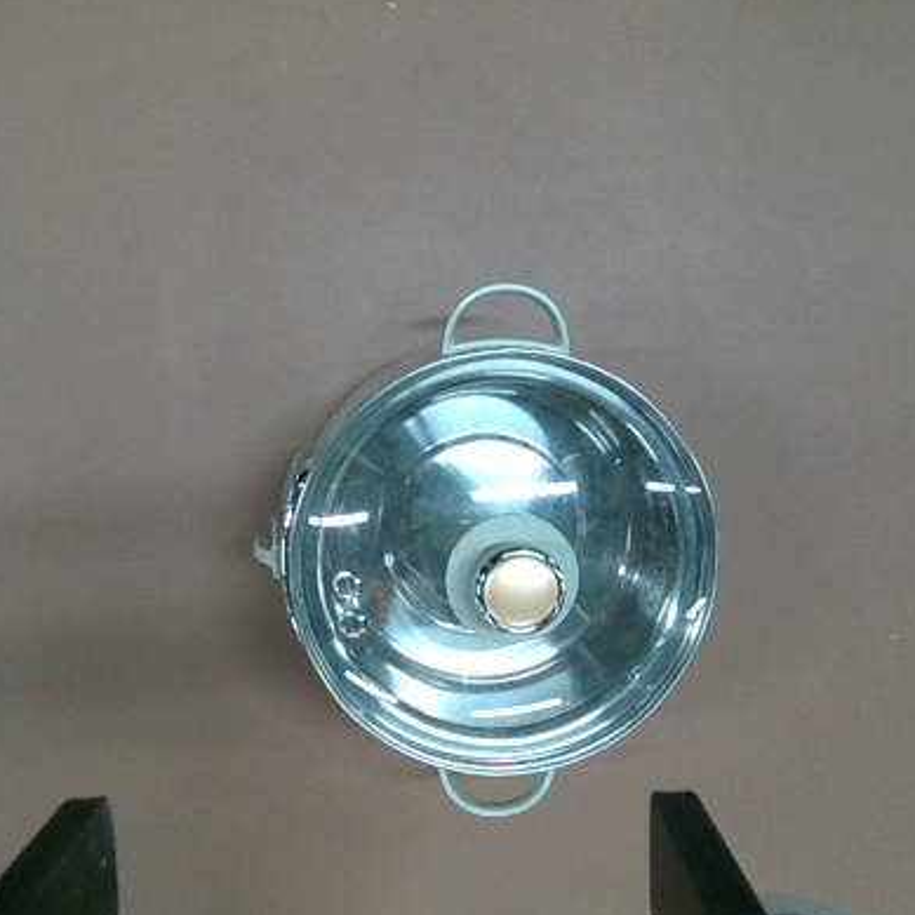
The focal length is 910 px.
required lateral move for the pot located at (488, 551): right
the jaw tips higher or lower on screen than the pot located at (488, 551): lower
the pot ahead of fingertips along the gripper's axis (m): 0.30
